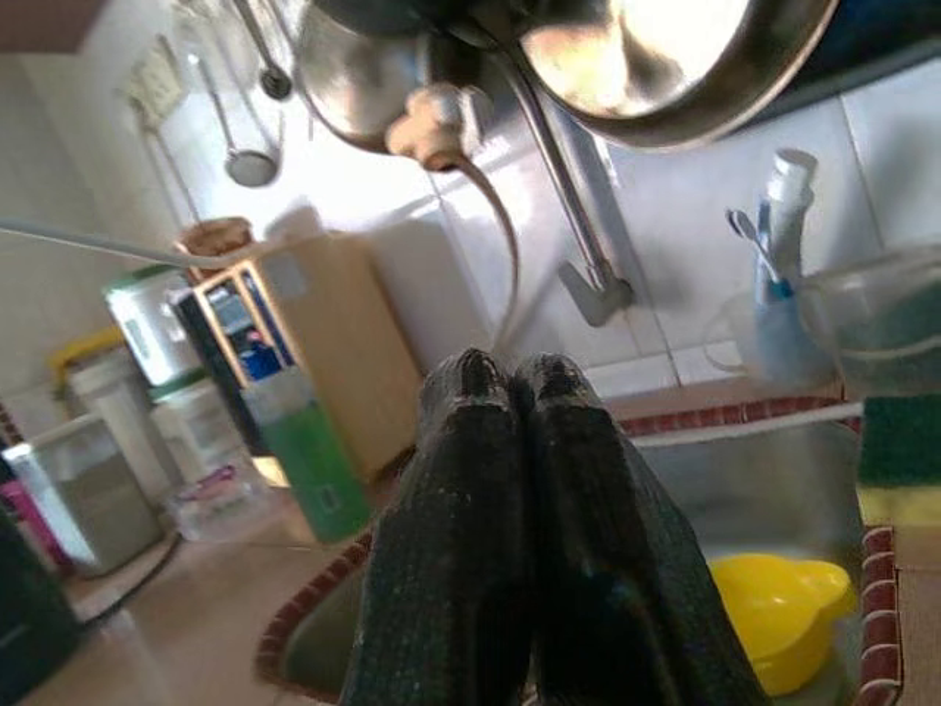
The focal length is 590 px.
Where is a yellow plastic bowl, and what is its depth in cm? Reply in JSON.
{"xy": [782, 602], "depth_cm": 41.5}
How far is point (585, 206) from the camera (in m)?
0.571
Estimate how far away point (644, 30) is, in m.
0.420
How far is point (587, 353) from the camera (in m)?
0.634
